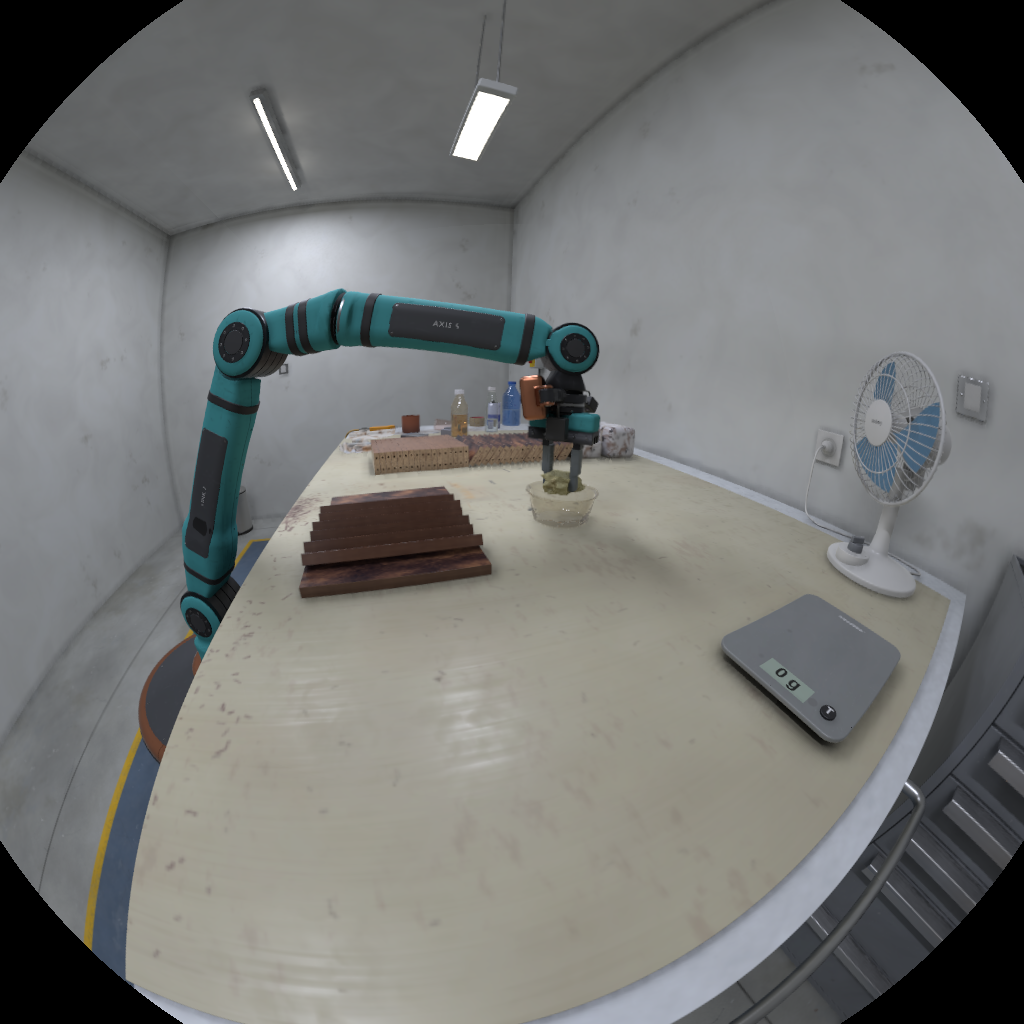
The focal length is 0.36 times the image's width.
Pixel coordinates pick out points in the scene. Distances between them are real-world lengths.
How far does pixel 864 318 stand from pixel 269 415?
3569mm

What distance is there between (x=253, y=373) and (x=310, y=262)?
2806 mm

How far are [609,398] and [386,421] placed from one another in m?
1.97

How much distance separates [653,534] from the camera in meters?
0.61

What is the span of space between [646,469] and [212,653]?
1133mm

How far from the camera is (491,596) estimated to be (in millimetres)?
422

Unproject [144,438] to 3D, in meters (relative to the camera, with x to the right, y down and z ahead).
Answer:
(-3.015, -0.603, 1.880)

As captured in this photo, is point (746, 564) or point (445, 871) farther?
point (746, 564)

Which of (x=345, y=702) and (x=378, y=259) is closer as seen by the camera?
(x=345, y=702)

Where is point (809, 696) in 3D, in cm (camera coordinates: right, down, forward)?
(26.3, 16.3, 21.9)

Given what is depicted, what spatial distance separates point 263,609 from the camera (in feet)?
1.16

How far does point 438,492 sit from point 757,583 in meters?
0.61

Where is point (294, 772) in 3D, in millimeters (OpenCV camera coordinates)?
(-154, 184, 180)

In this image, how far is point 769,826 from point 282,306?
352.0cm

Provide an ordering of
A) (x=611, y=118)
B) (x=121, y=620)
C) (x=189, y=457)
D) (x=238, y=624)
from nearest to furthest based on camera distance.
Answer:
(x=238, y=624) → (x=611, y=118) → (x=121, y=620) → (x=189, y=457)

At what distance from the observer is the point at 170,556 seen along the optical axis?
198.2 cm

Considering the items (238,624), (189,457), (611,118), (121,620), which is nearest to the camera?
(238,624)

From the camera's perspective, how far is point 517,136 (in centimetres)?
142.9

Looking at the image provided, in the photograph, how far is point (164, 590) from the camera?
1582mm

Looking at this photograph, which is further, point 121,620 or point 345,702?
point 121,620

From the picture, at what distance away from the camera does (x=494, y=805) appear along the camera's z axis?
182 mm

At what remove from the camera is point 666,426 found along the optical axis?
1.35 metres

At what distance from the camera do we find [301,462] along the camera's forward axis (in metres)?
2.77
